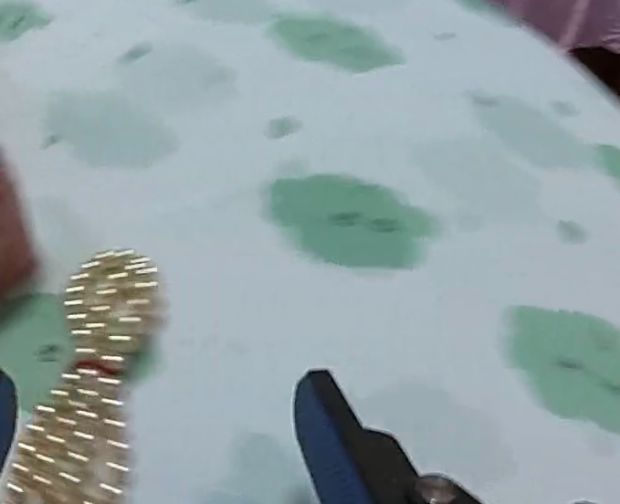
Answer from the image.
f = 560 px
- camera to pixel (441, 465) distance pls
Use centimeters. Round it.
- about 16 centimetres
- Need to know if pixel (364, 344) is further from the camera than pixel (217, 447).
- yes
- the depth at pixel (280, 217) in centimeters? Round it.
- about 21 centimetres
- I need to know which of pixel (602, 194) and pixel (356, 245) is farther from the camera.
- pixel (602, 194)
